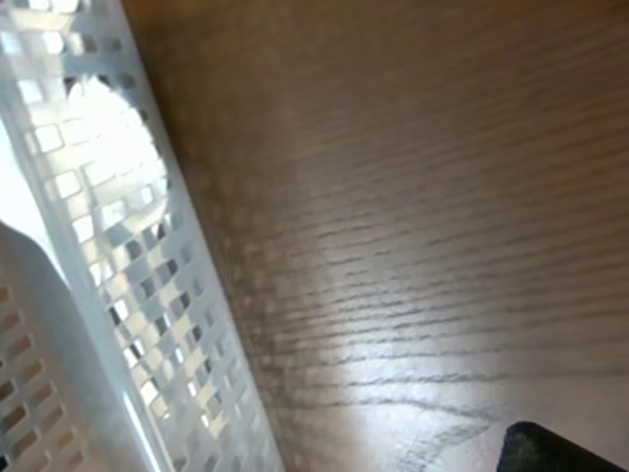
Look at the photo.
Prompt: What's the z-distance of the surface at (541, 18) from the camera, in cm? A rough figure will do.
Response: 19 cm

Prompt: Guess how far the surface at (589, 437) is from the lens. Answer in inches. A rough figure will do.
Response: 9 in

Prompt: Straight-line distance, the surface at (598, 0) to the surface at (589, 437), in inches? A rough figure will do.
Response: 6 in

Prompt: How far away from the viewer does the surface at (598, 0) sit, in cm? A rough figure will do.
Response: 18 cm

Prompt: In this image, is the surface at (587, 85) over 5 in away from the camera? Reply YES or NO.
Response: YES

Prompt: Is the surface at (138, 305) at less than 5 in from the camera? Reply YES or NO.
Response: NO

